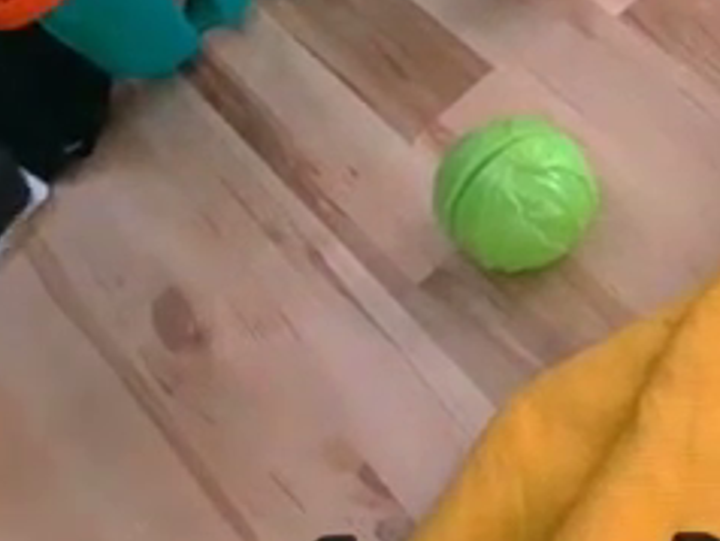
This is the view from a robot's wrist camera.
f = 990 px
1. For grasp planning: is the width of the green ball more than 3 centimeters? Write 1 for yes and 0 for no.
1
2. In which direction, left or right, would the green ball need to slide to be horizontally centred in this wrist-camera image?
left
